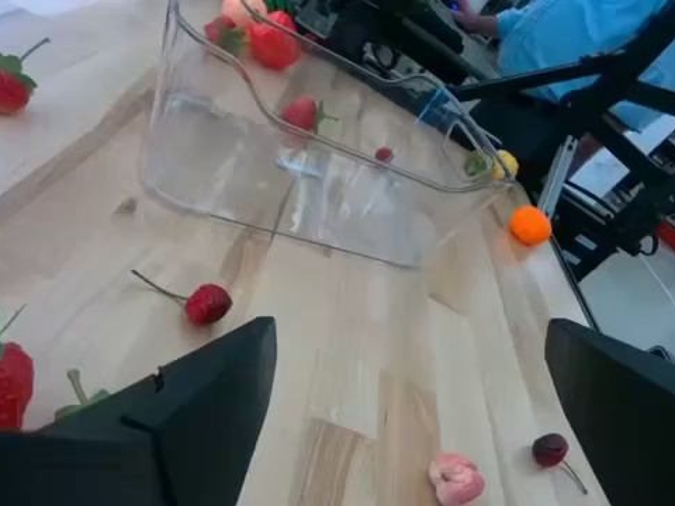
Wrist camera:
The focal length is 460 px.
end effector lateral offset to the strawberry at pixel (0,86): left by 18.9 centimetres
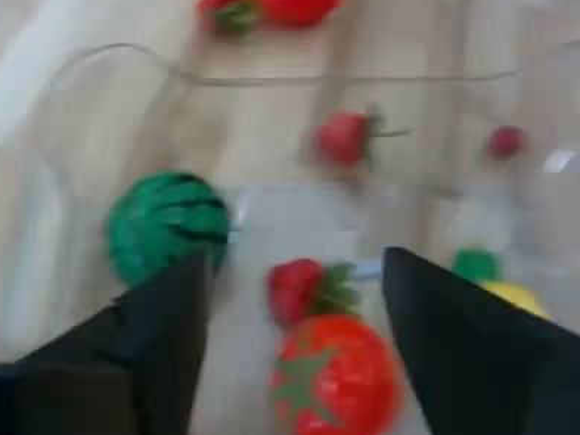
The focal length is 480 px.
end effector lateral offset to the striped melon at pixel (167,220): left by 4.9 centimetres
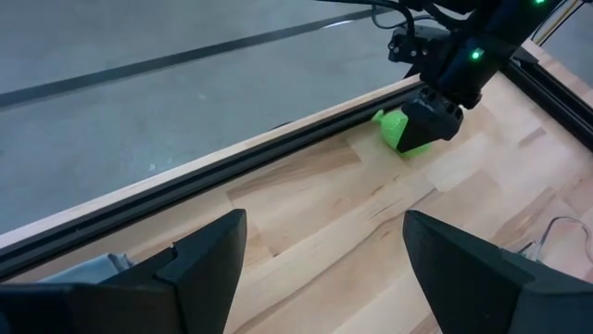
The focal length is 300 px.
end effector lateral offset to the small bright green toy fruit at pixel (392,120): right by 11.0 centimetres
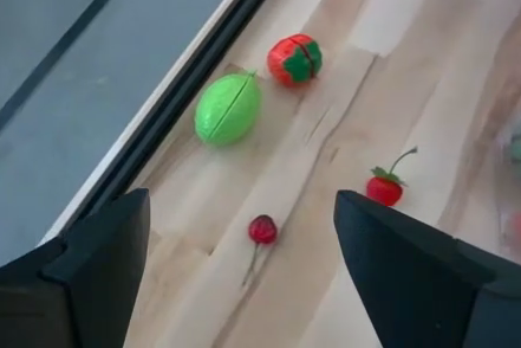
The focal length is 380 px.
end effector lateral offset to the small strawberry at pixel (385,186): right by 12.0 centimetres
